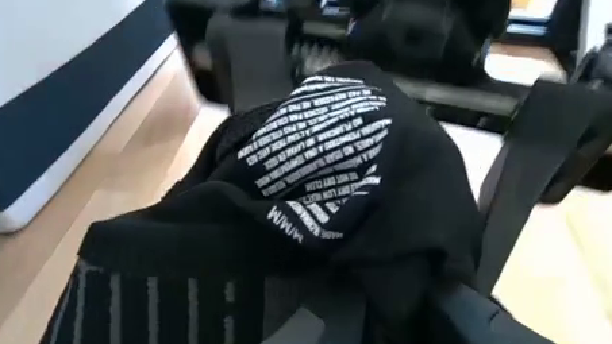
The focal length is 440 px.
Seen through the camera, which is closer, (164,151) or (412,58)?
(412,58)

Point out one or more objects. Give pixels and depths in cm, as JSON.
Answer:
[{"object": "black garment", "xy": [399, 306], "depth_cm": 8.0}]

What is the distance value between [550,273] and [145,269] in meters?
0.305

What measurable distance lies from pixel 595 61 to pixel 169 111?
389mm

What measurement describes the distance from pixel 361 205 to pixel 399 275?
0.015 meters

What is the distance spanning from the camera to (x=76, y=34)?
0.335 m

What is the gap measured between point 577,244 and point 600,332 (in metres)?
0.076

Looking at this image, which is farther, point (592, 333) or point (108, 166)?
point (108, 166)

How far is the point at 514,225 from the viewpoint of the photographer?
0.129m

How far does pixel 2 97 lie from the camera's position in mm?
277

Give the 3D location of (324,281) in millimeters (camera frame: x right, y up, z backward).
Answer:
(4, -22, -86)

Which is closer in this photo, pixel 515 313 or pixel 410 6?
pixel 410 6

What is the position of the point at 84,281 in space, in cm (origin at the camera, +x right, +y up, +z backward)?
(-4.7, -2.3, -9.4)

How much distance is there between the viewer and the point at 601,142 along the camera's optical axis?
0.132 meters

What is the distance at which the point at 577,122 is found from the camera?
13.0 cm

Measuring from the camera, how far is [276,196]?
0.095 meters

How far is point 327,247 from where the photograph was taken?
83mm

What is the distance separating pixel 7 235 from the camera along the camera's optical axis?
32.3 cm
